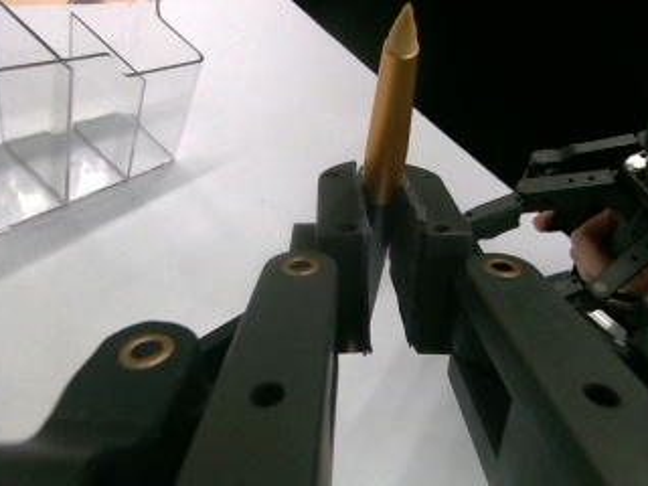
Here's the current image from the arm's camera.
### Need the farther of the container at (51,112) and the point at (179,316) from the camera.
point at (179,316)

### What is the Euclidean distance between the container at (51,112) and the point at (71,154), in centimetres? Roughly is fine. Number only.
3

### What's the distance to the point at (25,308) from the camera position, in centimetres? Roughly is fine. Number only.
22

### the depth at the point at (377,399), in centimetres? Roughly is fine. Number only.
27

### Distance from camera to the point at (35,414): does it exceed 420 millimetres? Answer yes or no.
no

